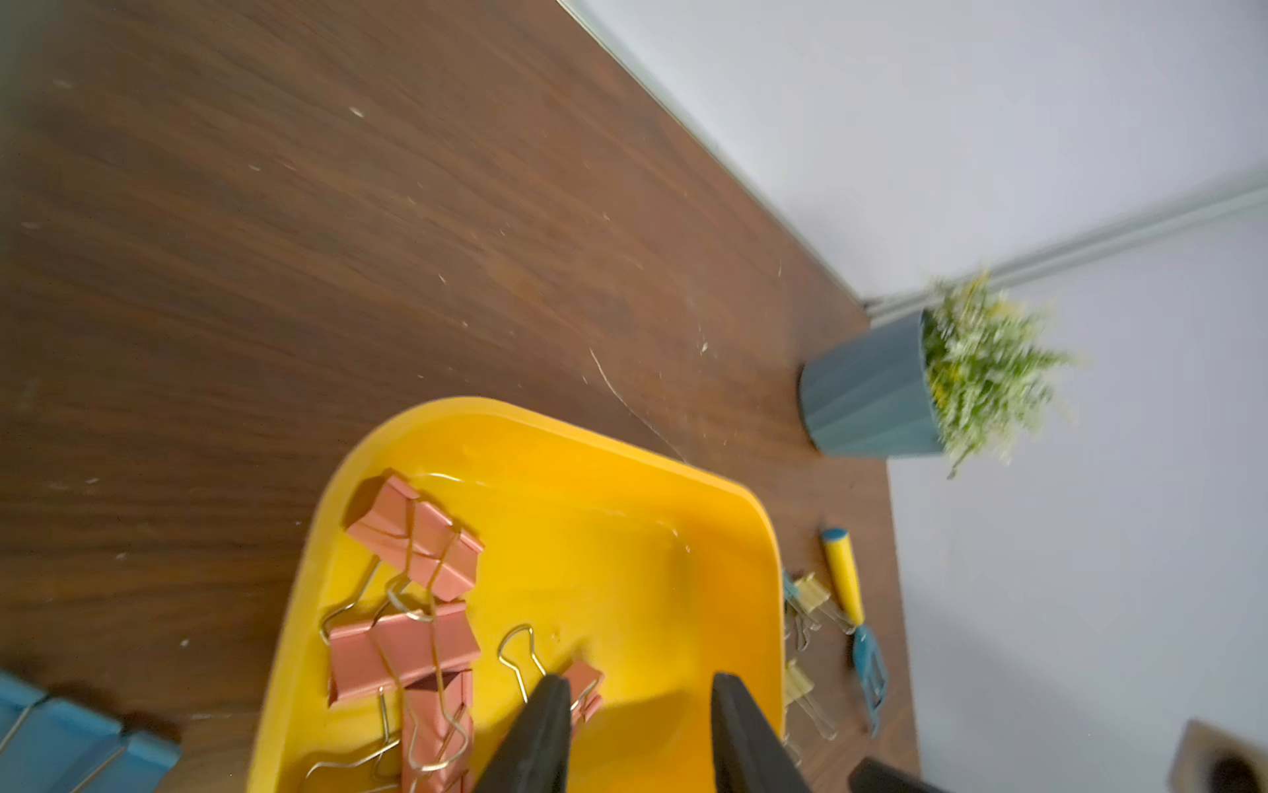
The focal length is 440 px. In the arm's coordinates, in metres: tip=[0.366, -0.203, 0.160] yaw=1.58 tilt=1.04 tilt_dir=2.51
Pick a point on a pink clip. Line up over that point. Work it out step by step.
Pink clip: at (367, 645)
Going straight down, the gripper lands at: (413, 634)
Error right in the picture ≈ -0.015 m
Error up in the picture ≈ -0.003 m
Picture right, in the arm's axes = (cos(yaw), sin(yaw)) = (cos(1.58), sin(1.58)) = (-0.009, 1.000)
Picture up, in the arm's axes = (-sin(yaw), cos(yaw)) = (-1.000, -0.009)
Move = error right × picture right + error up × picture up = -0.015 × (-0.009, 1.000) + (-0.003) × (-1.000, -0.009) = (0.003, -0.015) m
Goal = tip + move = (0.366, -0.203) + (0.003, -0.015) = (0.369, -0.218) m
Length of the move = √(0.003² + (-0.015)²) = 0.015 m
Lined up already (within 0.02 m)? 0.015 < 0.02, so yes
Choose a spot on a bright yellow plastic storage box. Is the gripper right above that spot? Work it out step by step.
Bright yellow plastic storage box: at (631, 557)
Going straight down, the gripper lands at: (413, 634)
Error right in the picture ≈ 0.127 m
Error up in the picture ≈ 0.031 m
Picture right, in the arm's axes = (cos(yaw), sin(yaw)) = (cos(1.58), sin(1.58)) = (-0.009, 1.000)
Picture up, in the arm's axes = (-sin(yaw), cos(yaw)) = (-1.000, -0.009)
Move = error right × picture right + error up × picture up = 0.127 × (-0.009, 1.000) + 0.031 × (-1.000, -0.009) = (-0.032, 0.127) m
Goal = tip + move = (0.366, -0.203) + (-0.032, 0.127) = (0.334, -0.076) m
Length of the move = √((-0.032)² + 0.127²) = 0.131 m
Lined up (within 0.02 m)? 0.131 ≥ 0.02, so no
